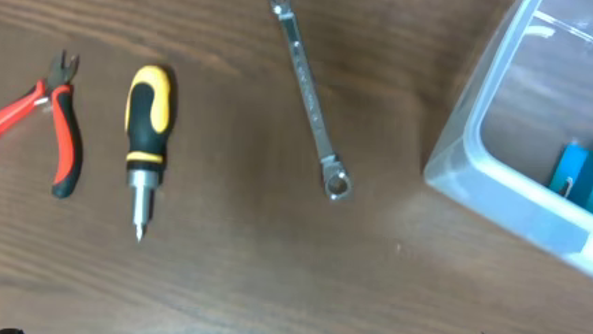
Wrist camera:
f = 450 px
- To avoid crossing, the arm entering from the image's right edge should take which object, the silver wrench @ (336, 180) or the yellow-and-black screwdriver @ (149, 112)?
- the silver wrench
- If the camera were centred on the yellow-and-black screwdriver @ (149, 112) and should pan to centre the silver wrench @ (336, 180), which pan direction would be an error, left or right?
- left
- If objects were handed over in order from the top of the image to the bottom, which of the yellow-and-black screwdriver @ (149, 112) or the silver wrench @ (336, 180) would be handed over first?
- the yellow-and-black screwdriver
- Which side of the photo, top or bottom, should a crop start from so that the silver wrench @ (336, 180) disappears before the yellow-and-black screwdriver @ (149, 112)?
- bottom
